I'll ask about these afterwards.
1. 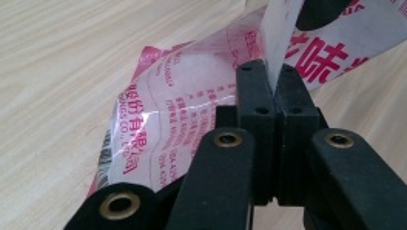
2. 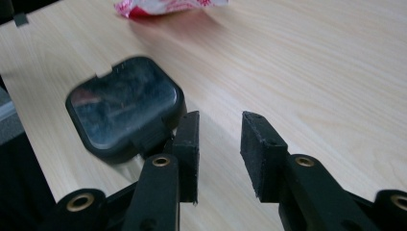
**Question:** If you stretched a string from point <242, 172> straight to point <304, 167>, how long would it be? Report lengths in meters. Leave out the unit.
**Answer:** 0.136

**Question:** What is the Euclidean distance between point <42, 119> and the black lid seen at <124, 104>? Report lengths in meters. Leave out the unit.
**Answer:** 0.183

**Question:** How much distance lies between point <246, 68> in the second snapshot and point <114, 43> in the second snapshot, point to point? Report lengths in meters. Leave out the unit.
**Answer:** 0.210

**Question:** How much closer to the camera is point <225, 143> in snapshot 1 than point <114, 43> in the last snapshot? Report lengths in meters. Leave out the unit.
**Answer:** 0.252

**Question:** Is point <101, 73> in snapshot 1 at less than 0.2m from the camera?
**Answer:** no

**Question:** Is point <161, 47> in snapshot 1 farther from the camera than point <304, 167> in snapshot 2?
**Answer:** yes

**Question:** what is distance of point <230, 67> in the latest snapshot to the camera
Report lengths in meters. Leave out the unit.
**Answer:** 0.277

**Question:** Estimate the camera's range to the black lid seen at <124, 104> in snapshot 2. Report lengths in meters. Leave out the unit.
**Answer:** 0.142

